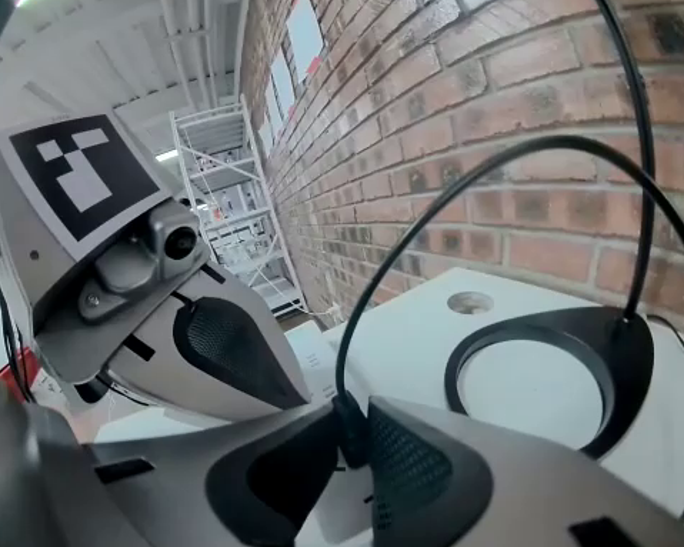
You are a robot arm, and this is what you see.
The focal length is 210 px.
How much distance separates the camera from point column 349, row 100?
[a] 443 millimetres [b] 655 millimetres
a
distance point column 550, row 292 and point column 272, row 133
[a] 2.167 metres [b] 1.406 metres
b
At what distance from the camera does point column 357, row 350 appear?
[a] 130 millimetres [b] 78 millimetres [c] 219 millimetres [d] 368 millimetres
c
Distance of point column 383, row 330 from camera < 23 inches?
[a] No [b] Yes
b
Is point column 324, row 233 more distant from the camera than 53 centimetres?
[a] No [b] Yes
b
